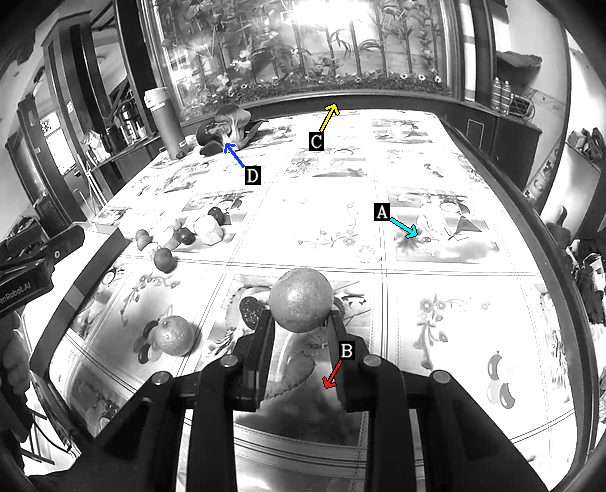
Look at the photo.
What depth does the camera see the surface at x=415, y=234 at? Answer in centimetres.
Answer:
It's roughly 21.1 centimeters from the lens.
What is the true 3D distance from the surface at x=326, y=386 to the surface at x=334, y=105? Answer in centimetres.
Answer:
Estimated: 129.5 centimeters.
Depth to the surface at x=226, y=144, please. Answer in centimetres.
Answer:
It's 43.5 centimeters away.
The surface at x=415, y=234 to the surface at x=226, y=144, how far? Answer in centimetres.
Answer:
It comes to 41.0 centimeters.
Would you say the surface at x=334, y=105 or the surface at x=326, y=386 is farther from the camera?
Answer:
The surface at x=334, y=105.
